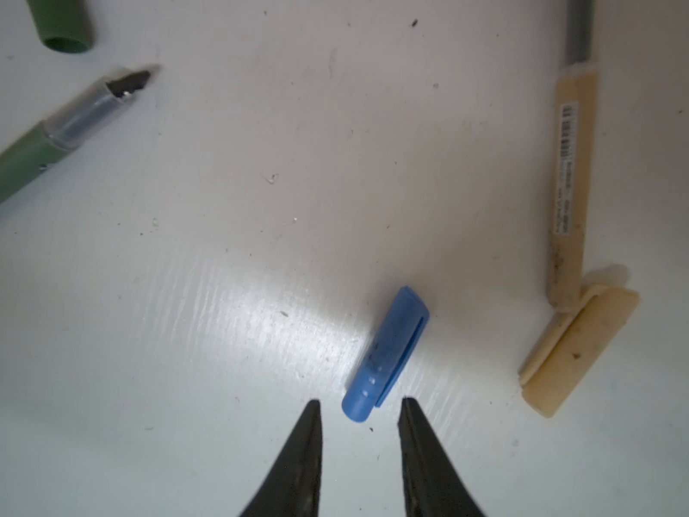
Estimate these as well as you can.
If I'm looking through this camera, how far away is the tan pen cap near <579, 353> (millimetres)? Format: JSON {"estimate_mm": 109}
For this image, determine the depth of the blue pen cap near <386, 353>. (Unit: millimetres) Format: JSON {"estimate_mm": 119}
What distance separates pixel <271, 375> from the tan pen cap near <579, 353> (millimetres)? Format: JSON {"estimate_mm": 129}
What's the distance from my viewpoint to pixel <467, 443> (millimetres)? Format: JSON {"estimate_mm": 135}
